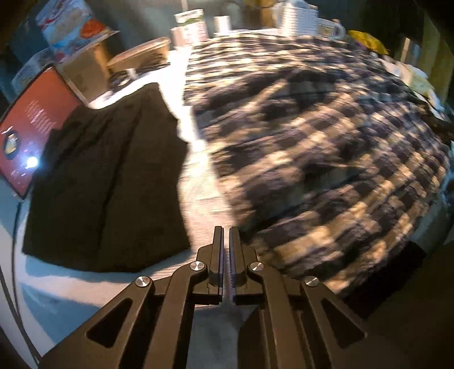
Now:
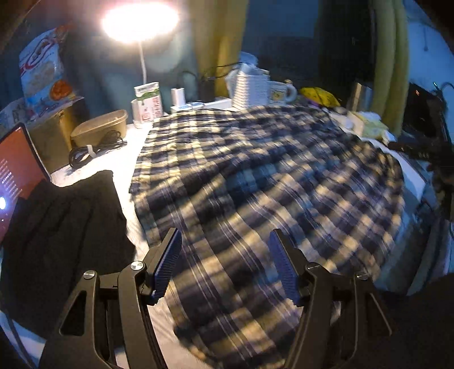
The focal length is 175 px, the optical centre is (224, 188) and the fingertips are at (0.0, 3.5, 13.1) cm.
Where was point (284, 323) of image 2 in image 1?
[351, 233]
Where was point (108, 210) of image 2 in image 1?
[157, 114]
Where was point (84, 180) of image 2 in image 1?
[127, 96]
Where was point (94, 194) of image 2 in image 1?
[140, 102]
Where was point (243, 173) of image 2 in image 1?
[303, 82]
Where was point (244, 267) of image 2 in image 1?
[314, 161]
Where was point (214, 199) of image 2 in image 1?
[277, 100]
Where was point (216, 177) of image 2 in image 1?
[278, 81]
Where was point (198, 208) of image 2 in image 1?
[262, 105]
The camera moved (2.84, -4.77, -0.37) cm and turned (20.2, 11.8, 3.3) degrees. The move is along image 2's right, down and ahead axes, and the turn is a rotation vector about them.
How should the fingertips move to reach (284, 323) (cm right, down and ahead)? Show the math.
Same point in image 1: (351, 233)
Lens distortion: too large to triangulate
Estimated depth ~ 10.9 cm
Right of the camera ~ 5.1 cm
Down from the camera ~ 11.6 cm
Offset = (right, down, depth) - fingertips = (5.1, 11.6, 10.9) - (0.0, 3.5, 13.1) = (5.1, 8.1, -2.2) cm
Between the fingers? no
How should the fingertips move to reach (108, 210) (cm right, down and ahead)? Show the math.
Same point in image 1: (157, 114)
Lens distortion: too large to triangulate
Estimated depth ~ 19.4 cm
Right of the camera ~ -15.5 cm
Down from the camera ~ 3.0 cm
Offset = (right, down, depth) - fingertips = (-15.5, 3.0, 19.4) - (0.0, 3.5, 13.1) = (-15.5, -0.5, 6.3) cm
Between the fingers? no
